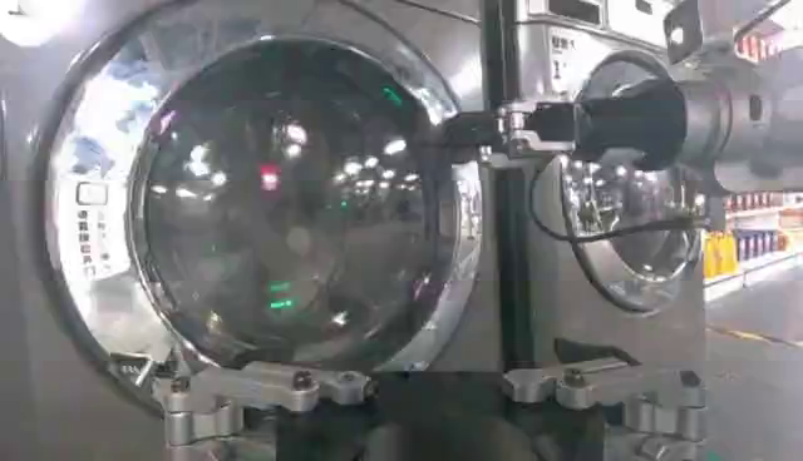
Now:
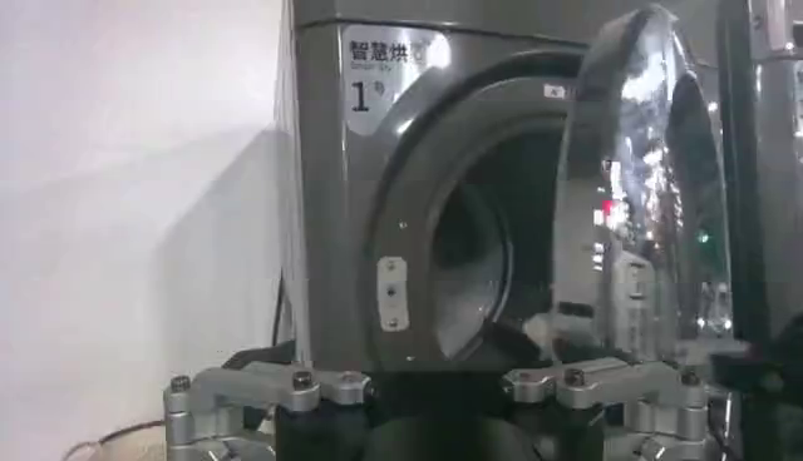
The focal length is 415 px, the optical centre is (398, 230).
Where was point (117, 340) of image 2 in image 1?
out of view
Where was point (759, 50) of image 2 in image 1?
[521, 13]
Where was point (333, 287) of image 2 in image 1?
out of view
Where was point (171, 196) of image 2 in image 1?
out of view
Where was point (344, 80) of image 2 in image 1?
out of view
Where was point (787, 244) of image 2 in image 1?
[541, 192]
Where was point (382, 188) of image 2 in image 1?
[56, 100]
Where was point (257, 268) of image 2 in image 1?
hidden
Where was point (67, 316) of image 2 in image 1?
out of view
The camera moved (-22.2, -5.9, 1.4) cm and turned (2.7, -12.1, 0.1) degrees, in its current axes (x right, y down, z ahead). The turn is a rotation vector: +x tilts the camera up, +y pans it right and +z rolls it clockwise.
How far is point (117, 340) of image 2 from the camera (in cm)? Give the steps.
Match in image 1: out of view, so can't triangulate
Estimated depth ≈ 97.3 cm
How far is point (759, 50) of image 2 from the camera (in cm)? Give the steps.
Match in image 1: (521, 13)
Lens distortion: small
With the camera's turn undone = (521, 13) rotated by (-2.7, 12.1, -0.1) degrees = (619, 19)
Shift in x = 619 - 759 = -140 px
Pixels from centre = 619 - 398 = 221 px
Depth = (focal length × move right - pixels from centre × move ahead) / shift = (415 × (-22.2) - 221 × 1.4) / (-140) = (-9213 - 309.4) / (-140) = -9522.4 / (-140) = 68.0 cm
